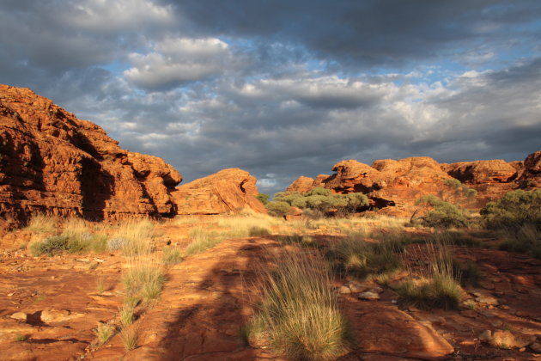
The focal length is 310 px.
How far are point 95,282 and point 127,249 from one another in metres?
3.16

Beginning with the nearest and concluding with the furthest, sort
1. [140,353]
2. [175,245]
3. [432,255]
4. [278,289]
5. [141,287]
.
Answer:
[140,353] < [278,289] < [141,287] < [432,255] < [175,245]

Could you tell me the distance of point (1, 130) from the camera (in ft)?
35.0

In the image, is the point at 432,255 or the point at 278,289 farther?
the point at 432,255

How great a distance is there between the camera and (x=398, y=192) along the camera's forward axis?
32969 mm

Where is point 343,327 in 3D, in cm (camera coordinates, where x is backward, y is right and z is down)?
(-321, 77, 154)

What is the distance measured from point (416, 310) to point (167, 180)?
2250 cm

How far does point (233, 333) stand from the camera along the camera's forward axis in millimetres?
3576

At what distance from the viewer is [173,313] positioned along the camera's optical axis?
13.7 ft

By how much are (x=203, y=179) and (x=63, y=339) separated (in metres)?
30.9

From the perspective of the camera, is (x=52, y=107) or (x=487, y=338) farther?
(x=52, y=107)

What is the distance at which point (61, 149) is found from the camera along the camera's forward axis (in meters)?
13.6

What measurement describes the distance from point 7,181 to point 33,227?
7.72ft

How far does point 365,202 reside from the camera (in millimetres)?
34500

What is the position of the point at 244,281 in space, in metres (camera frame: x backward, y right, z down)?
(-5.90, -0.50, 1.94)

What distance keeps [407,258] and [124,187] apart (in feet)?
53.3

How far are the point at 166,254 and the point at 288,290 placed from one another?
5.58 meters

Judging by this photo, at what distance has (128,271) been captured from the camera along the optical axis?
638cm

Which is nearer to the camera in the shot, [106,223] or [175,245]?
[175,245]

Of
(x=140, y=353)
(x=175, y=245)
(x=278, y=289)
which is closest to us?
(x=140, y=353)

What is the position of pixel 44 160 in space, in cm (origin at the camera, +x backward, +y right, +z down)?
(-1264, -931, -83)

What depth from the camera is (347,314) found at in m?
4.02

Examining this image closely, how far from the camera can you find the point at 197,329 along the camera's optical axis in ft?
12.1
